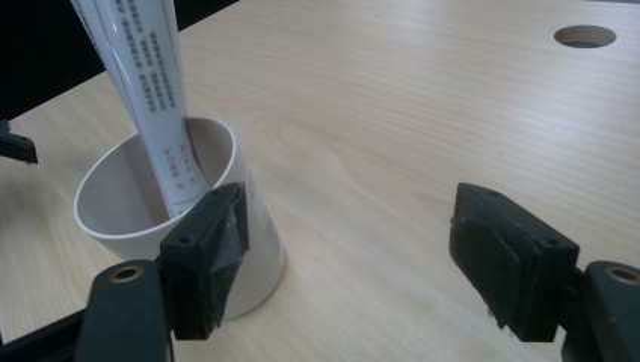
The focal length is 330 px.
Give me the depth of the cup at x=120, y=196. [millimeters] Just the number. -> 167
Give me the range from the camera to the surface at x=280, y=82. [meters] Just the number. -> 0.373
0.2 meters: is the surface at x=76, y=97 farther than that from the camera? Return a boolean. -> True
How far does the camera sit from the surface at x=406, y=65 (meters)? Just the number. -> 0.346
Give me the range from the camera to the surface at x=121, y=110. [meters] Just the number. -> 0.401
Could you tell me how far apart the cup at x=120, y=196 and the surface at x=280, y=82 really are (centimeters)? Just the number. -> 24.6
